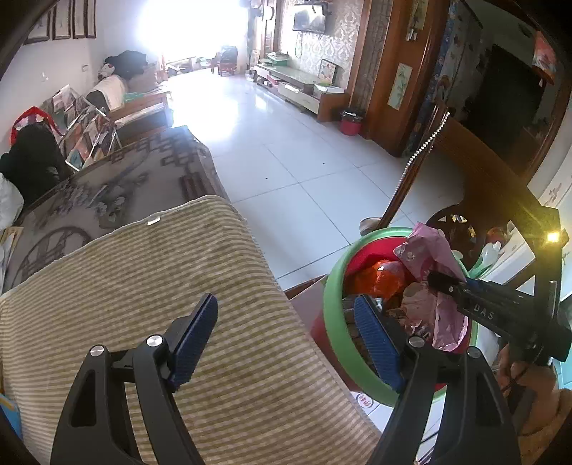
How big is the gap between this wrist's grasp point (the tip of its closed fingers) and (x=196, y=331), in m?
0.06

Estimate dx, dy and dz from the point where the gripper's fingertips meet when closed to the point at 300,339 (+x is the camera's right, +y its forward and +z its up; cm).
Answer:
(1.8, 11.8, -8.5)

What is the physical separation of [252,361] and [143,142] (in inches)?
24.16

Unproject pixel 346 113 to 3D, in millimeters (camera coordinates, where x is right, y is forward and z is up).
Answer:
(613, 1892, 1283)

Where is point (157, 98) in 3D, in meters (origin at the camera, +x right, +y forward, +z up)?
(-1.088, 1.339, 1.208)

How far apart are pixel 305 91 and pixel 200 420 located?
2778mm

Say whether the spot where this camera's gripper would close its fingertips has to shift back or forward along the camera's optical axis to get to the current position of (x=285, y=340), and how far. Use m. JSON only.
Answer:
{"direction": "forward", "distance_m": 0.112}

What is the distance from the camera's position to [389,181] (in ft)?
5.52

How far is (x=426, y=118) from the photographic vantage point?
5.262 feet

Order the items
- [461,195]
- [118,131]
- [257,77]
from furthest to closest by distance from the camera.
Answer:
[257,77]
[461,195]
[118,131]

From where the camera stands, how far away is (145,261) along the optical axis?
283mm

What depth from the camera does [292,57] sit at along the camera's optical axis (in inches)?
97.48

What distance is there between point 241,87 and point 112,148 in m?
2.64

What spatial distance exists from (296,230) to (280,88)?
2.35 metres

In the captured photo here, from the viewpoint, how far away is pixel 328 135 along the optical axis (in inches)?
80.22

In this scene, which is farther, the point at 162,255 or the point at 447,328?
the point at 162,255

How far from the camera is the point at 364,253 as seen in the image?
0.29 metres

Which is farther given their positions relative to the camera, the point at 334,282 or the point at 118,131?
the point at 118,131

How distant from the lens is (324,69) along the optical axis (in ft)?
6.88

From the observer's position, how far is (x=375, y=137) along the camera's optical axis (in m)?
2.02

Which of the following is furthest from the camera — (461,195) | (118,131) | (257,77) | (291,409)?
(257,77)

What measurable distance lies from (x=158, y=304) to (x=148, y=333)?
0.141 feet

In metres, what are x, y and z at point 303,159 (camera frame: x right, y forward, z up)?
(0.142, 1.724, 0.671)

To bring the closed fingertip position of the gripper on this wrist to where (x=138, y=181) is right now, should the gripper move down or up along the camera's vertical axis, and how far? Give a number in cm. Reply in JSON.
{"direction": "up", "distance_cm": 16.5}

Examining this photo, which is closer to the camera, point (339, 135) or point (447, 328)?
point (447, 328)

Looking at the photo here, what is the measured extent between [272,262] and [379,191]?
103.8 centimetres

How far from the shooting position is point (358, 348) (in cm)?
19.3
